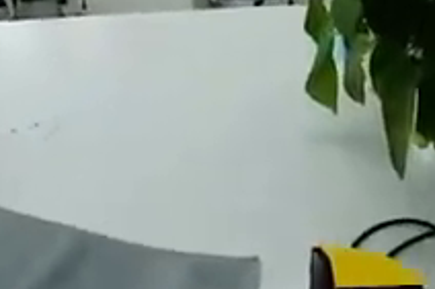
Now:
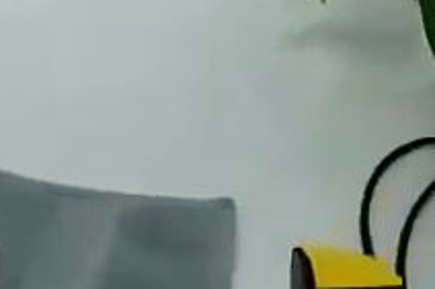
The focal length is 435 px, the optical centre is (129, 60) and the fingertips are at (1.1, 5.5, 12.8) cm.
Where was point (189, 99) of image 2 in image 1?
[231, 187]
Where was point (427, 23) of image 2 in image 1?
[390, 146]
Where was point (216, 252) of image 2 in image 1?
out of view
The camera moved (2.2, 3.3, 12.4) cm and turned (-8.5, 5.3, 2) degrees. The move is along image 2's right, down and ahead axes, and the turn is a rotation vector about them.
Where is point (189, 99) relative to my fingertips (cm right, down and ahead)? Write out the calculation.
In image 1: (231, 187)
Lens distortion: too large to triangulate
Depth by eye: about 30.7 cm
Right of the camera = (x - centre x) * depth / focal length = (189 - 129) * 30.7 / 435 = 4.2 cm
Down from the camera = (y - centre y) * depth / focal length = (99 - 60) * 30.7 / 435 = 2.8 cm
Offset = (right, down, depth) - fingertips = (4.2, 2.8, 30.7) - (1.1, 5.5, 12.8) = (3.1, -2.7, 17.9) cm
Between the fingers? no
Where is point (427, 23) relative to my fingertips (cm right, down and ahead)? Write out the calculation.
In image 1: (390, 146)
Lens distortion: large, but it mostly cancels out here
Without the rotation = (390, 146) rotated by (8.5, -5.3, -2) degrees = (336, 70)
Parallax in x = 336 - 427 = -91 px
Pixels from centre = 336 - 129 = 207 px
Depth = (focal length * move right - pixels from centre * move ahead) / parallax = (435 * 2.2 - 207 * 12.4) / (-91) = (957 - 2566.8) / (-91) = -1609.8 / (-91) = 17.7 cm
Right of the camera: about 14.7 cm
Down from the camera: about -1.8 cm
Offset = (right, down, depth) - fingertips = (14.7, -1.8, 17.7) - (1.1, 5.5, 12.8) = (13.6, -7.3, 4.9) cm
Between the fingers? no
